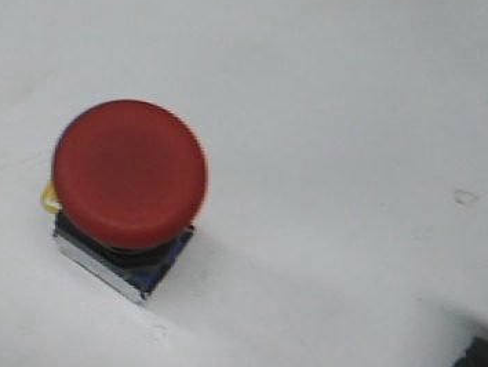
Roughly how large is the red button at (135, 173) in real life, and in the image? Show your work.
Physical size ~ 3.7 cm
Opposite edges: (53, 173), (206, 173)
Size in the image = 206 - 53 = 153 px
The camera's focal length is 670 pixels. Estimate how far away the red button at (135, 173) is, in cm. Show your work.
Depth = focal length * physical size / size in the image = 670 * 3.7 / 153 = 16.2 cm
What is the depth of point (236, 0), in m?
0.270
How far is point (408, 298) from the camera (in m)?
0.241
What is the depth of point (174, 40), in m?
0.261
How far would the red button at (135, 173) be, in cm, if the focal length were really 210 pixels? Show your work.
Depth = focal length * physical size / size in the image = 210 * 3.7 / 153 = 5.1 cm
